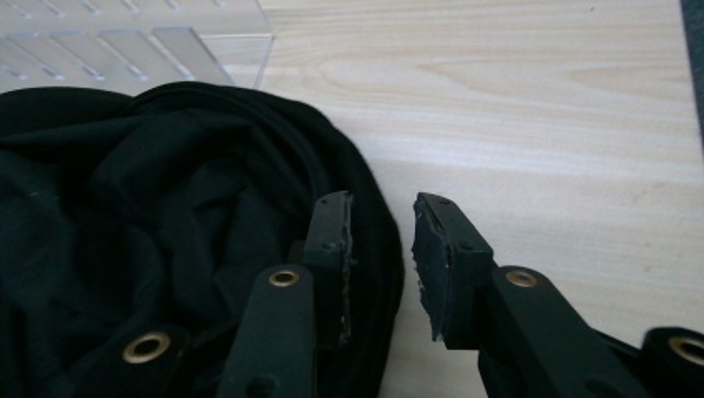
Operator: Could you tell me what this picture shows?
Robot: A black two-fingered gripper is held open over a pale wood-grain surface, with a dark, crumpled fabric item on the left and a clear slotted plastic piece behind it.
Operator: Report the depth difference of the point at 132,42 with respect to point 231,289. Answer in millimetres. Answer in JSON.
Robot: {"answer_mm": 68}
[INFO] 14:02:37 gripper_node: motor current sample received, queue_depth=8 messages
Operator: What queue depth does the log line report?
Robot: 8 messages
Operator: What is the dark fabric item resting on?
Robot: A pale wood-grain surface
